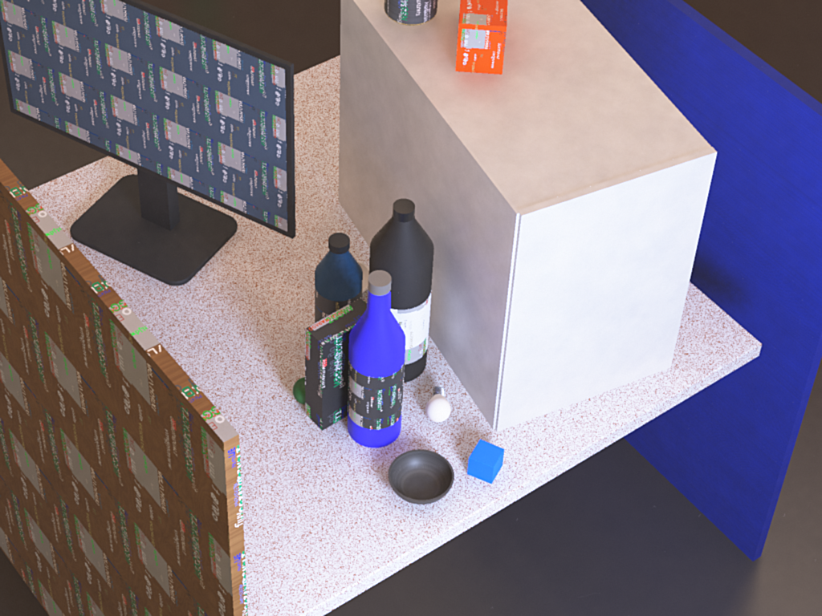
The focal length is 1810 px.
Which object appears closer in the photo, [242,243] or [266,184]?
[266,184]

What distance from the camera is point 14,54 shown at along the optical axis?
106.58 inches

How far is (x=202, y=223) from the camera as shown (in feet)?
9.235

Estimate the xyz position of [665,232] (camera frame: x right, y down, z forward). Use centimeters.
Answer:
(34.0, -10.1, 242.1)

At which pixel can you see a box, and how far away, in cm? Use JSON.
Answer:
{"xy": [482, 36], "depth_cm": 239.9}

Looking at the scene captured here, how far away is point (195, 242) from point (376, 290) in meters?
0.537

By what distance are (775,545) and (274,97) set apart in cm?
135.5

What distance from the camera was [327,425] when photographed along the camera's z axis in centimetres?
255.1

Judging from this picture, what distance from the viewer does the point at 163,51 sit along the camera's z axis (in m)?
2.521

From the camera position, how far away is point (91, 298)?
213.7cm

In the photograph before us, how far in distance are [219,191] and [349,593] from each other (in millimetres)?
643

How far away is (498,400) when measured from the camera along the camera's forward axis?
8.270 feet

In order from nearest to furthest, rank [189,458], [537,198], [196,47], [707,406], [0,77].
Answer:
[189,458], [537,198], [196,47], [707,406], [0,77]

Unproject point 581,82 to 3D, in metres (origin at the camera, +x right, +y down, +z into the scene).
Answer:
(0.229, -0.304, 2.439)

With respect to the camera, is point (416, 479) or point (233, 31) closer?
point (416, 479)

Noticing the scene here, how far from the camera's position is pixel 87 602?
281.5cm

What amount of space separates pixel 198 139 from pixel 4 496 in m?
0.760

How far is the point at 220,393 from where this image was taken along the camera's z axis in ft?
8.504
